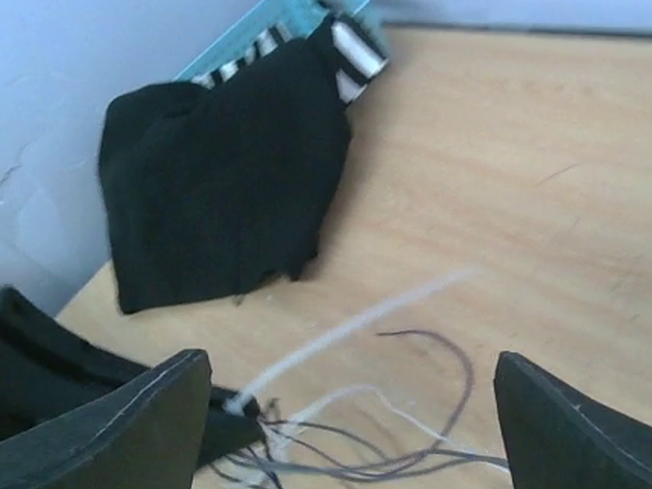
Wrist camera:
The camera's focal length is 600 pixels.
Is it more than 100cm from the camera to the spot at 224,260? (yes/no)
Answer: No
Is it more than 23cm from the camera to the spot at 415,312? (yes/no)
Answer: Yes
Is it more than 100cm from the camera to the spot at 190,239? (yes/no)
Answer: No
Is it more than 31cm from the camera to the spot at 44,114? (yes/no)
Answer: Yes
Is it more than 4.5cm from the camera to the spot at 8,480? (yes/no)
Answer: Yes
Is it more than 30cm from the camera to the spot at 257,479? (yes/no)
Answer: Yes
